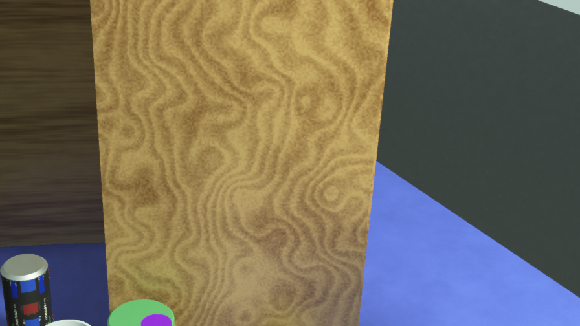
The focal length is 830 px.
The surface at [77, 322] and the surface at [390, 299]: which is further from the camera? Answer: surface at [390, 299]
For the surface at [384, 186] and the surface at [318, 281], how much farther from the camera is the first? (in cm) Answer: 51.6
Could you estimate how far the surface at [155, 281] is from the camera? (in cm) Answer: 94.6
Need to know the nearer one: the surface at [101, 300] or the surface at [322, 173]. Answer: surface at [322, 173]
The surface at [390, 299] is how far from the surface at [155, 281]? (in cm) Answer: 37.0
